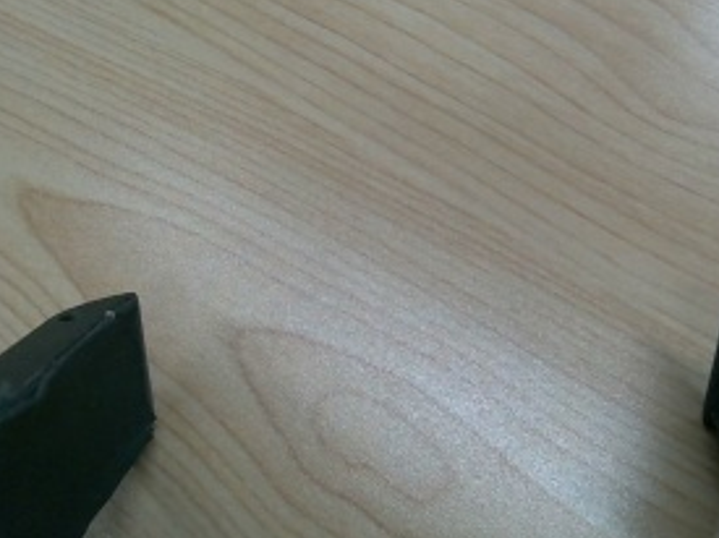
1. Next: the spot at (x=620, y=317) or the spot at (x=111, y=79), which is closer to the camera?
The spot at (x=620, y=317)
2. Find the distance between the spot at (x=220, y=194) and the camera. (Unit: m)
0.118 m
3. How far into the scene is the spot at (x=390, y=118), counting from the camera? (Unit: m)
0.126 m
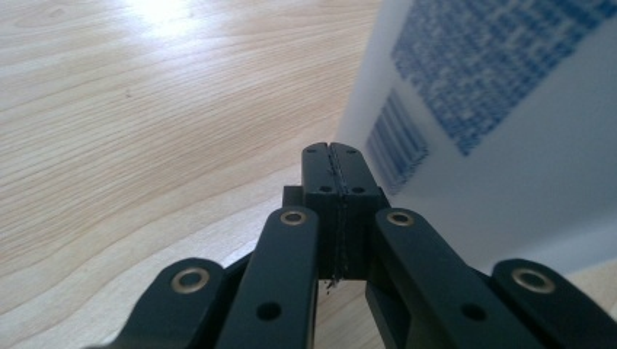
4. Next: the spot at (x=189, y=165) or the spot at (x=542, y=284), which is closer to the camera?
The spot at (x=542, y=284)
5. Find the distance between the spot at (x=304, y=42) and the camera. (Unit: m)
0.211 m
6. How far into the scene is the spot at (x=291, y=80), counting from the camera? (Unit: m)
0.193 m
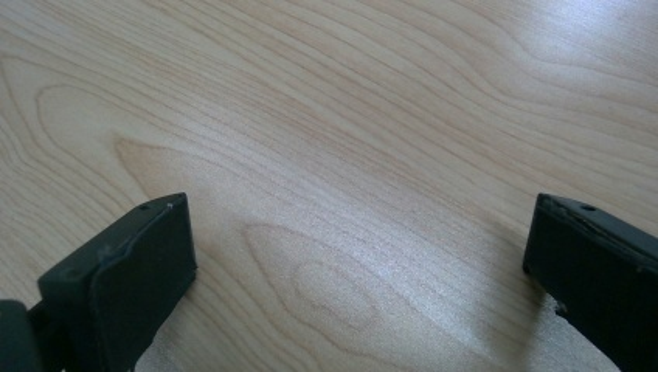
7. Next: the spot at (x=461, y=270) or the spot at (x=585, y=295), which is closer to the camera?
The spot at (x=585, y=295)
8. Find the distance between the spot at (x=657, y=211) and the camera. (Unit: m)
0.104 m
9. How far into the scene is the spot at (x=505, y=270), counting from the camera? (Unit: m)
0.096 m
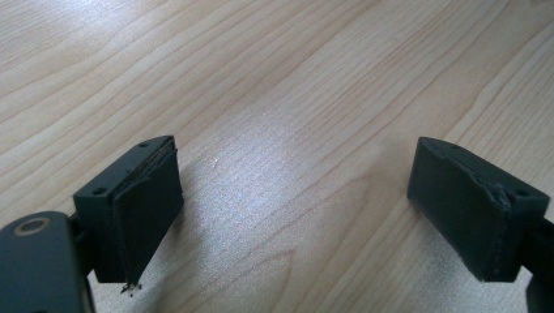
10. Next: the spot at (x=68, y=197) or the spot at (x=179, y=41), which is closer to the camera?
The spot at (x=68, y=197)
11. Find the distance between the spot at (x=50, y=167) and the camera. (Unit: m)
0.106 m
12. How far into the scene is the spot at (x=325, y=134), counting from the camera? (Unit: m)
0.114 m
